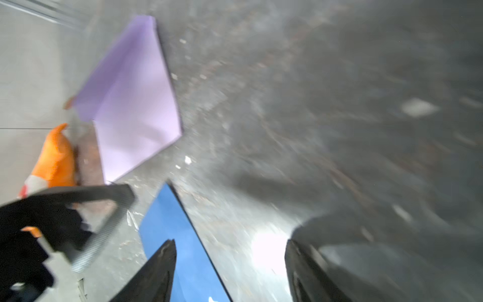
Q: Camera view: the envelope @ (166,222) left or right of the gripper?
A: left
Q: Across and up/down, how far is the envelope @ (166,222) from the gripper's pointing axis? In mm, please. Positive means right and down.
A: -69, 51
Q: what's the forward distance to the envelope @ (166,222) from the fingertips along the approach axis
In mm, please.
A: 62
